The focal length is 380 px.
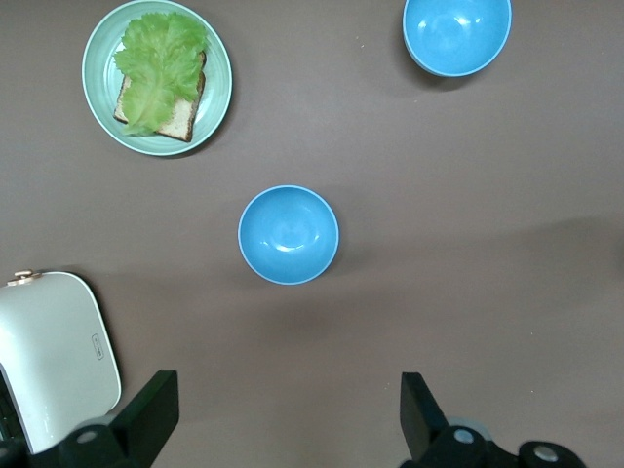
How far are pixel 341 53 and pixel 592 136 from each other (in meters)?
0.379

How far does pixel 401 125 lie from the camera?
0.539 metres

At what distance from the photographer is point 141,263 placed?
57.2 centimetres

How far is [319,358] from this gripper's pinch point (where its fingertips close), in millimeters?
447

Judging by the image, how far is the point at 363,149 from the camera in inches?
21.43

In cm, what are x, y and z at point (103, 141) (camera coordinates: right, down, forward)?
(-30.7, -14.0, 54.5)

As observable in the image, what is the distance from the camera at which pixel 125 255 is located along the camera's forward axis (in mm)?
570

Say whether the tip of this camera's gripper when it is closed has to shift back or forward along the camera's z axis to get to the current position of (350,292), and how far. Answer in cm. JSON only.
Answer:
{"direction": "forward", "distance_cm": 41.2}

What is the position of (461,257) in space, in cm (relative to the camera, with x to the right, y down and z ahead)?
(22.0, 3.0, 56.7)

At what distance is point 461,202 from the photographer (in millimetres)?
554

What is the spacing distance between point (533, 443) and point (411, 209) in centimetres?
47.5

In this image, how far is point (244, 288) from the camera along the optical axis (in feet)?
1.891

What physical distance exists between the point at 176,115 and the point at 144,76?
62mm

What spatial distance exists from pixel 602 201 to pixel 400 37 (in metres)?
0.380

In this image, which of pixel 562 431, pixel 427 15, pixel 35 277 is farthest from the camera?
pixel 562 431

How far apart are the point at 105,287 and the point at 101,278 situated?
15 millimetres

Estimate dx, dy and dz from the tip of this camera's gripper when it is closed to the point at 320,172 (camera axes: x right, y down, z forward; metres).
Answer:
(0.018, -0.158, 0.386)

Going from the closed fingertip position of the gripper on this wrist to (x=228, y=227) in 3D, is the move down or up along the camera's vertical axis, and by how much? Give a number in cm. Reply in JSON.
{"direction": "up", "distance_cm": 7.8}

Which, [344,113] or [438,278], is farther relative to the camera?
[438,278]

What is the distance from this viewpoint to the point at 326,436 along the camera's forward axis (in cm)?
61.3

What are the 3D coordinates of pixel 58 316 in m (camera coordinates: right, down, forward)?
(-0.336, 0.103, 0.491)

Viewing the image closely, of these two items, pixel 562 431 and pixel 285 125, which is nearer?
pixel 285 125

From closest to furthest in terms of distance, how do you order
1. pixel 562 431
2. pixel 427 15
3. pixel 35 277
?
pixel 427 15 < pixel 35 277 < pixel 562 431

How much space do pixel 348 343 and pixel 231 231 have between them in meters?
0.249

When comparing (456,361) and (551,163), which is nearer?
(551,163)

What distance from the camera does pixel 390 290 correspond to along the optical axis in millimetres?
575

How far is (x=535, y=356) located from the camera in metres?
0.590
